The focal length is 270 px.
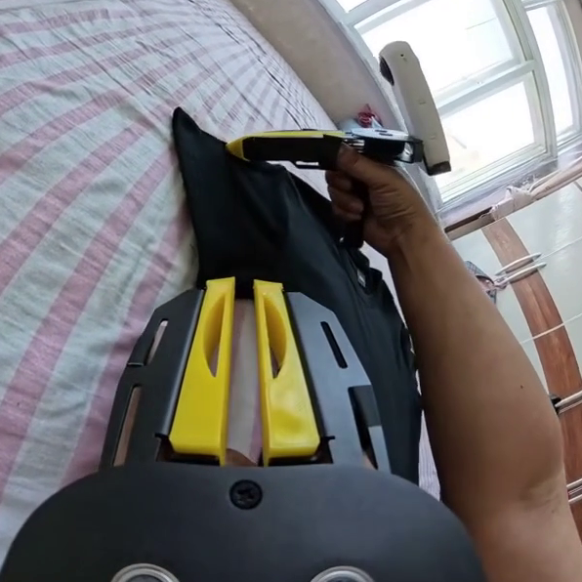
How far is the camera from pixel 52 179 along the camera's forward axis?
144mm

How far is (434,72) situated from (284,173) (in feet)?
9.87

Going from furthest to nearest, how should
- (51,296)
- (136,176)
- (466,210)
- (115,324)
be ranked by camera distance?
(466,210), (136,176), (115,324), (51,296)

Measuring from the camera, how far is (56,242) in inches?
5.51

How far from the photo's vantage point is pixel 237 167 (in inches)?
15.16

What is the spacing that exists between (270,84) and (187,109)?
0.68 m

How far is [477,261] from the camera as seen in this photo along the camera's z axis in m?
2.62

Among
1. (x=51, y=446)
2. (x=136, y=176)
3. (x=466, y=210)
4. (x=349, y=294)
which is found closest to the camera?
(x=51, y=446)

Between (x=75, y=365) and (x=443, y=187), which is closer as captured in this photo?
(x=75, y=365)

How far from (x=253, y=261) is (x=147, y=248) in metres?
0.13

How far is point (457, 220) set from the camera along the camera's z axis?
3.24m

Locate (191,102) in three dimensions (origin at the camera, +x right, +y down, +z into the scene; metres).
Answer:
(-0.150, -0.312, 0.368)

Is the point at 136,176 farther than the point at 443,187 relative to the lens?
No

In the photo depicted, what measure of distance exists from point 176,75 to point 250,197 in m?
0.27

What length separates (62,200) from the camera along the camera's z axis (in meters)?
0.15

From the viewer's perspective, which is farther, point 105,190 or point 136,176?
point 136,176

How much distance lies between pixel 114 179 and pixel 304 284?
0.930ft

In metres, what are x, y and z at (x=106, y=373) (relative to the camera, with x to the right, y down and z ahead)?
(-0.118, 0.056, 0.148)

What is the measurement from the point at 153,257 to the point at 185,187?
0.340 ft

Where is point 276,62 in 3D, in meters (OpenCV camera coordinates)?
(-0.018, -1.279, 1.234)

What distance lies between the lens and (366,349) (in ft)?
1.89

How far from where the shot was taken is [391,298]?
894 millimetres

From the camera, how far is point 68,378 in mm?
125
